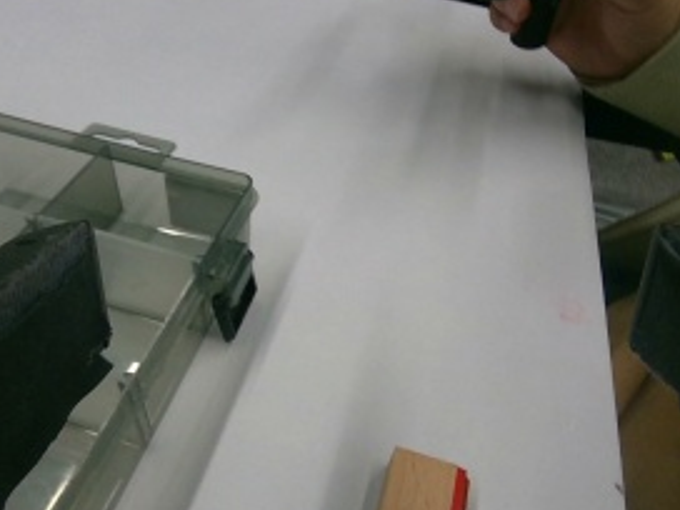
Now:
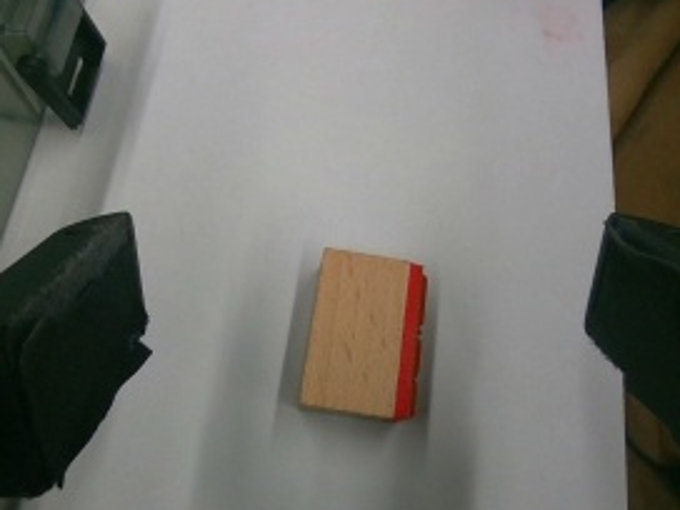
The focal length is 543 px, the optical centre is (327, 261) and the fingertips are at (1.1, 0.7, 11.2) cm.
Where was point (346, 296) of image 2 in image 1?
[409, 483]
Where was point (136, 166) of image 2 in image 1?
[264, 373]
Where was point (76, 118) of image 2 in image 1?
[231, 335]
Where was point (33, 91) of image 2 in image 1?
[214, 315]
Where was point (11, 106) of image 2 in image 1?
[196, 322]
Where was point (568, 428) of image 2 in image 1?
out of view
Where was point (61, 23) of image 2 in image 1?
[242, 277]
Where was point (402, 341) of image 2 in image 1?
out of view
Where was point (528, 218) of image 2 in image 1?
[549, 449]
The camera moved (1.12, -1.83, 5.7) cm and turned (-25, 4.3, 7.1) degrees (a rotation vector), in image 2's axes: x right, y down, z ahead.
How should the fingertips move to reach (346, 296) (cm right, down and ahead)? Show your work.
Same point in image 1: (409, 483)
Lens distortion: small
Without the rotation = (409, 483) rotated by (25, -4.3, -7.1) degrees = (373, 226)
Parallax in y = 226 - 296 = -70 px
Pixels from centre = 226 - 261 = -35 px
Depth = (focal length × move down - pixels from centre × move ahead) / parallax = (543 × (-1.83) - (-35) × 5.7) / (-70) = (-993.69 - (-199.5)) / (-70) = -794.19 / (-70) = 11.3 cm
Right of the camera = (x - centre x) × depth / focal length = (346 - 327) × 11.3 / 543 = 0.4 cm
Down from the camera = (y - centre y) × depth / focal length = (296 - 261) × 11.3 / 543 = 0.7 cm
Offset = (right, down, depth) - fingertips = (0.4, 0.7, 11.3) - (1.1, 0.7, 11.2) = (-0.7, 0.0, 0.1) cm
Between the fingers? yes
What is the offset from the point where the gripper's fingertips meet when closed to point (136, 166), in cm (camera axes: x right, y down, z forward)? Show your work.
Same point in image 1: (264, 373)
Lens distortion: small
Without the rotation = (264, 373) rotated by (25, -4.3, -7.1) degrees = (221, 142)
Parallax in x = 221 - 136 = 85 px
Pixels from centre = 221 - 327 = -106 px
Depth = (focal length × move right - pixels from centre × move ahead) / parallax = (543 × 1.12 - (-106) × 5.7) / 85 = (608.16 - (-604.2)) / 85 = 1212.36 / 85 = 14.3 cm
Right of the camera = (x - centre x) × depth / focal length = (136 - 327) × 14.3 / 543 = -5.0 cm
Down from the camera = (y - centre y) × depth / focal length = (166 - 261) × 14.3 / 543 = -2.5 cm
Offset = (right, down, depth) - fingertips = (-5.0, -2.5, 14.3) - (1.1, 0.7, 11.2) = (-6.1, -3.2, 3.1) cm
Between the fingers? no
